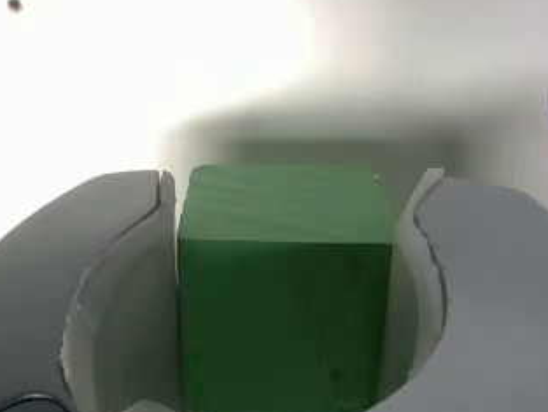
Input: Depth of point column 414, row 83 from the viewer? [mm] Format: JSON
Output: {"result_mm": 181}
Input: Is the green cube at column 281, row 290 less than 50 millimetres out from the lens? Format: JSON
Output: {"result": false}
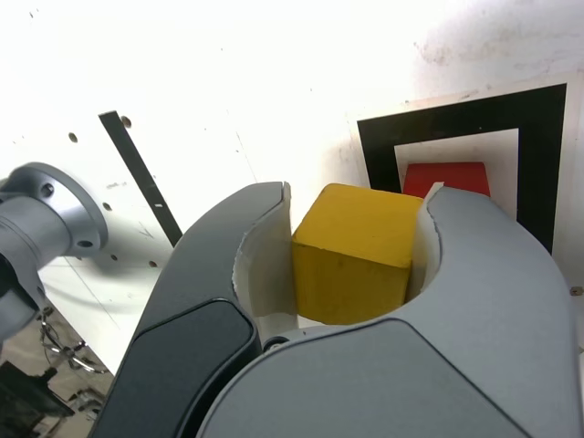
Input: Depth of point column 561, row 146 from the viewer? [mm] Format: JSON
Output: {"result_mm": 175}
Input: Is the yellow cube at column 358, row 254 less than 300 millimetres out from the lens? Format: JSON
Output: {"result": true}
